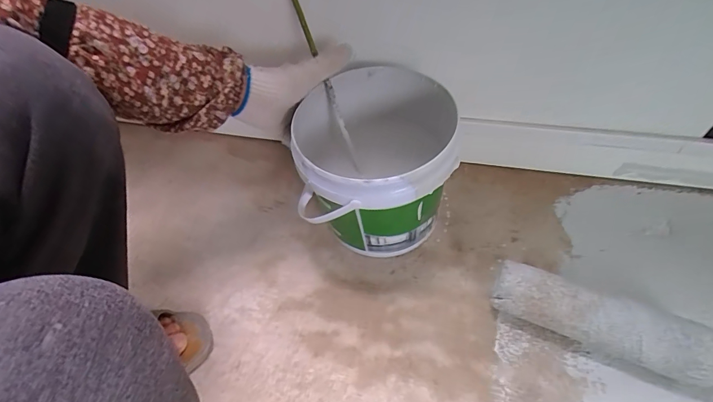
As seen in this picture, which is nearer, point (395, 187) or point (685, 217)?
point (395, 187)

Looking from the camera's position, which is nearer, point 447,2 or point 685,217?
point 447,2

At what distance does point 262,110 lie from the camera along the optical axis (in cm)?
42.2

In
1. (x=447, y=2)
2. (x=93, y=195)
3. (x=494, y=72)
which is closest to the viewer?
(x=447, y=2)

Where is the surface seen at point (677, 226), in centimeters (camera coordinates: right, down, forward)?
(43.2, 3.4, 50.6)

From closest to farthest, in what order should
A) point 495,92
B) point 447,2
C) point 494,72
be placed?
point 447,2 → point 494,72 → point 495,92

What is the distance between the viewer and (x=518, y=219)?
54.3 cm

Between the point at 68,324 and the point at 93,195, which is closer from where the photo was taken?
the point at 68,324

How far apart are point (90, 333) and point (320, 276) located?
0.39 metres

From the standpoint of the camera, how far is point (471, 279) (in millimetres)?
499

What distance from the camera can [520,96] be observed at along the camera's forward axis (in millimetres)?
482

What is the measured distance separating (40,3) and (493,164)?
1.861 feet

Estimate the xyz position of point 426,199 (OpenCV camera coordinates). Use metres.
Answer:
(0.082, -0.002, 0.440)

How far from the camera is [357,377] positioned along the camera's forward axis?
0.45 m

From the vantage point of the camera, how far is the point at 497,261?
0.51m

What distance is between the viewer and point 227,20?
554 millimetres

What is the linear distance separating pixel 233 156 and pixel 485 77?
0.44m

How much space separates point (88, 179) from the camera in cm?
28.3

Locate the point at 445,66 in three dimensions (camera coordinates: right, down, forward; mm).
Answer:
(100, -151, 424)

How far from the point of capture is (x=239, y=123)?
0.67m

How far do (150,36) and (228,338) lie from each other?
1.182 ft

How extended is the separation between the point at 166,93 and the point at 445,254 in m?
0.39

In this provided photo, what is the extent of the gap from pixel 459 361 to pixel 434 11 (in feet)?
1.24
